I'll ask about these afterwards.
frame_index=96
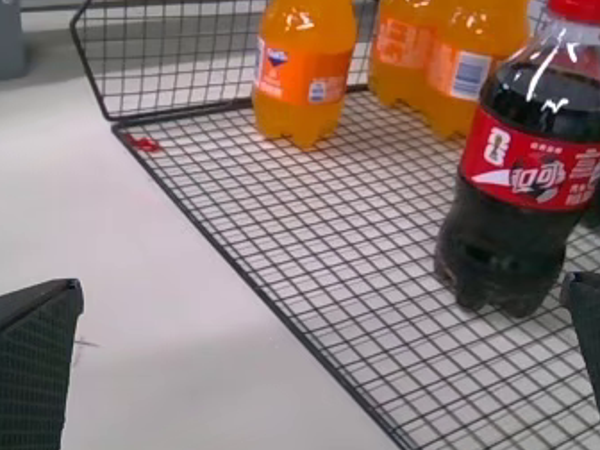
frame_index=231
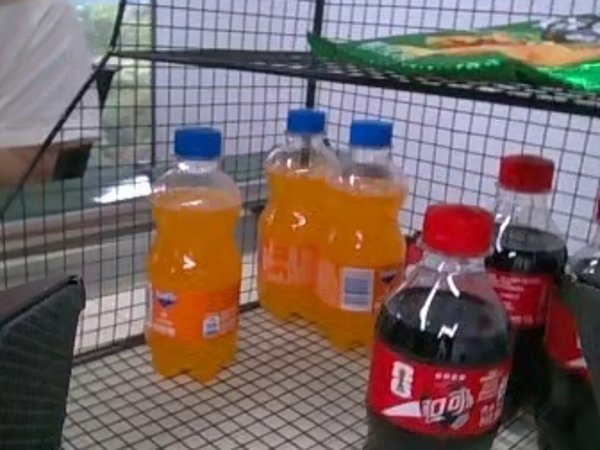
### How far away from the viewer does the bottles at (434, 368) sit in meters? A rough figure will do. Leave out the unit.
0.32

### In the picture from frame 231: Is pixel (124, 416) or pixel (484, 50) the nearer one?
pixel (484, 50)

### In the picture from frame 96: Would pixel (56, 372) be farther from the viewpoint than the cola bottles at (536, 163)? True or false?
false

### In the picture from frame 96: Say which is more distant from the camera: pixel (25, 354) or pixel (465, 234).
pixel (465, 234)

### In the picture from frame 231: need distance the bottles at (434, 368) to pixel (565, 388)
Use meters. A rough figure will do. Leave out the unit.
0.12

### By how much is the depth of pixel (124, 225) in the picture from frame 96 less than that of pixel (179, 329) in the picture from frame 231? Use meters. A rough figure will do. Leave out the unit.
0.06

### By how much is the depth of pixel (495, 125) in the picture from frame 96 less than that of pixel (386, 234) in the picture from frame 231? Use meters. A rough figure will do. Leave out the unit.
0.17

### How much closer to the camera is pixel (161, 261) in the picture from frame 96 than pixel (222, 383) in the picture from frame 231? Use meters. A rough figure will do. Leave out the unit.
0.11

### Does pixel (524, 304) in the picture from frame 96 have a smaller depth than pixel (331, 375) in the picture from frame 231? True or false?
true

